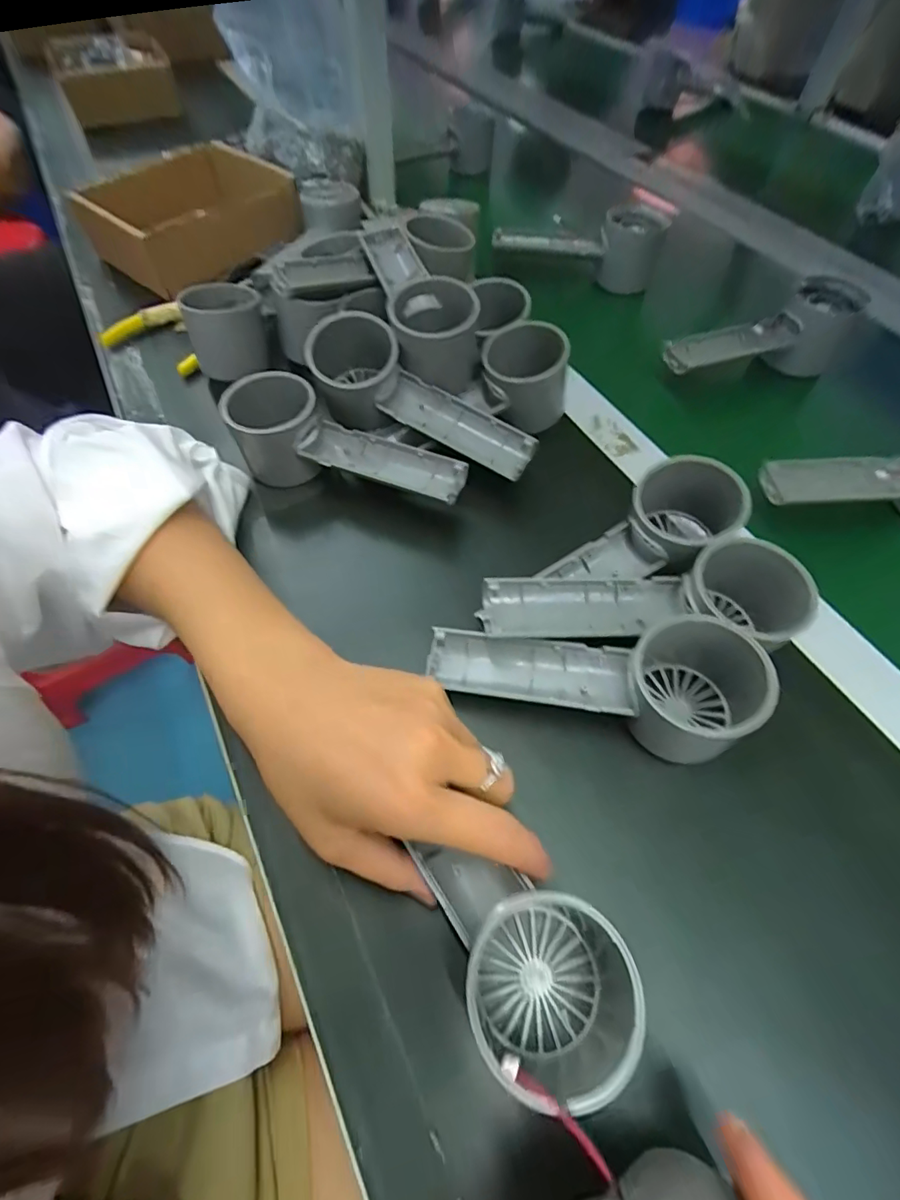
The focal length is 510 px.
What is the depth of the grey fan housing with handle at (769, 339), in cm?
40.4
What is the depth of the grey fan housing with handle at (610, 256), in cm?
47.4
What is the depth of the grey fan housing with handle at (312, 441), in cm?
33.1
